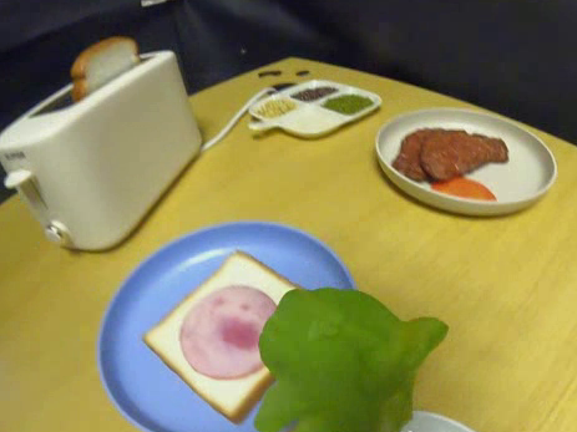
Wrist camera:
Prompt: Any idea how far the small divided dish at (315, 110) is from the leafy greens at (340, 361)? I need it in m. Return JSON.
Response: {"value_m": 0.453}

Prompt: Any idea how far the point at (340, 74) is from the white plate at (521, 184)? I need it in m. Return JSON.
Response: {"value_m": 0.425}

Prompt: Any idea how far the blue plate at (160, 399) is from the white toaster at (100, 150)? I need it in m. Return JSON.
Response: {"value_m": 0.246}

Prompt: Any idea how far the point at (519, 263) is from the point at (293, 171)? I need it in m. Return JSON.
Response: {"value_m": 0.263}

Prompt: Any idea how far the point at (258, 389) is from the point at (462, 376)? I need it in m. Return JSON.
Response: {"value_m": 0.139}

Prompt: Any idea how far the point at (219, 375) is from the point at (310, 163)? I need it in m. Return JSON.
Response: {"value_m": 0.297}

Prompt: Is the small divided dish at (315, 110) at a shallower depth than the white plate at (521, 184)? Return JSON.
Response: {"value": false}

